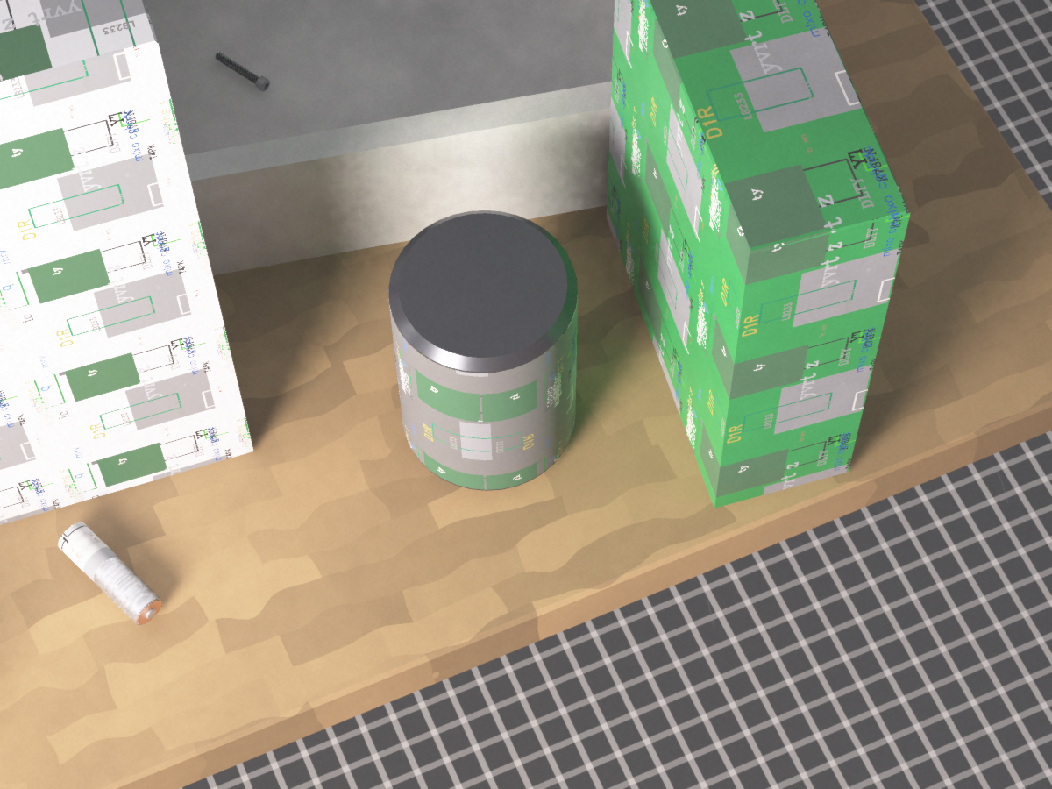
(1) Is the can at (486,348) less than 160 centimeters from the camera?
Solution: Yes
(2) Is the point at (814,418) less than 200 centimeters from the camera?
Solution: Yes
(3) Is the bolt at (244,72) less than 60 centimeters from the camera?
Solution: No
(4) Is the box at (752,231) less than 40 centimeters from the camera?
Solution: No
